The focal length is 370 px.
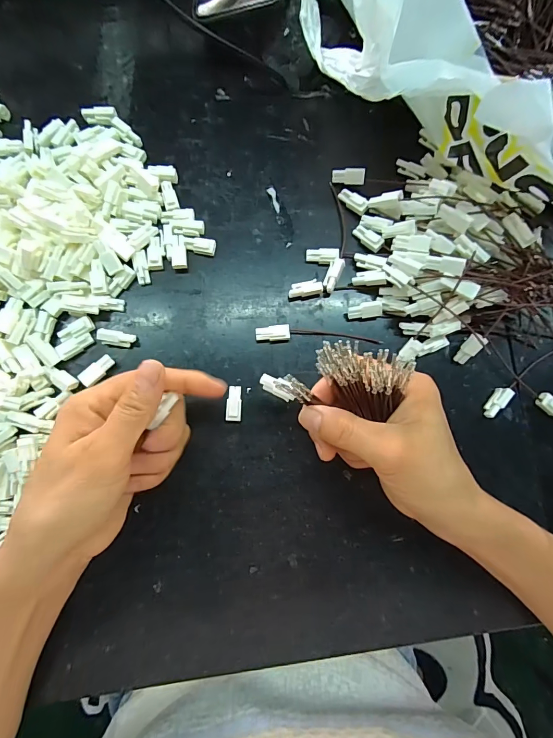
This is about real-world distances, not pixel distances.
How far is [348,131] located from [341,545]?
328 mm

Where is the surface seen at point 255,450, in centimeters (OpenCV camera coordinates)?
(-1.5, 6.0, 27.2)

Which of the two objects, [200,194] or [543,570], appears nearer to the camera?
[543,570]

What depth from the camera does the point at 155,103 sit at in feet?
1.009

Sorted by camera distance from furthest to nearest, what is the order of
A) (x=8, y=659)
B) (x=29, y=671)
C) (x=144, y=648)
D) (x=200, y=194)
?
(x=200, y=194) → (x=144, y=648) → (x=29, y=671) → (x=8, y=659)

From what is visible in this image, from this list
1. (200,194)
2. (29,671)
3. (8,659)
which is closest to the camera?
(8,659)

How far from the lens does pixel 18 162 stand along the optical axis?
27.8 centimetres

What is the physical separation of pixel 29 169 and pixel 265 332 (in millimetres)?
211

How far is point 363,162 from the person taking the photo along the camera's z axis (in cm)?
30.8

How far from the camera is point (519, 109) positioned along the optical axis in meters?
0.200

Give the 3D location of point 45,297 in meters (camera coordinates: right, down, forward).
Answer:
(-0.166, -0.051, 0.269)

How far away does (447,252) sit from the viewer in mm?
263

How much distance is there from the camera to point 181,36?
1.030 ft

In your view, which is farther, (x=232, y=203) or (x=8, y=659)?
(x=232, y=203)

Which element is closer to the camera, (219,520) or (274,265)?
(219,520)

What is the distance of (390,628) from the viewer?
0.852 ft

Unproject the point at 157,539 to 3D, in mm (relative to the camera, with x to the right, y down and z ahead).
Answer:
(-83, 119, 260)

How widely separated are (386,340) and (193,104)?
24.9cm

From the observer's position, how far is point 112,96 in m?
0.306

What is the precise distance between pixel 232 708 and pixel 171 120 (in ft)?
1.464

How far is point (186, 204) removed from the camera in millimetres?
295

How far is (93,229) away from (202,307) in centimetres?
9.5

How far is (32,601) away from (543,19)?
51.6cm
